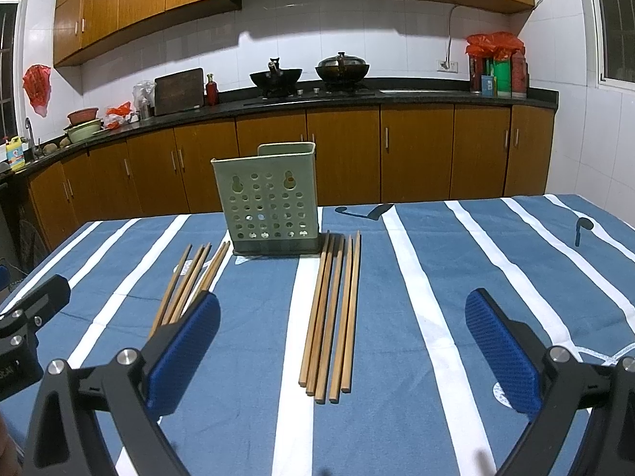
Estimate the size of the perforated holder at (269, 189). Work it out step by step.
Physical size ≈ 15.7 cm
Edge pixels: (262, 144), (269, 255)
Size in the image = sqrt((269 - 262)^2 + (255 - 144)^2) = 111 px
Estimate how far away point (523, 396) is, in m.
0.061
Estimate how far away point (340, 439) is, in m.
0.171
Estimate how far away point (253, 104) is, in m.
1.487
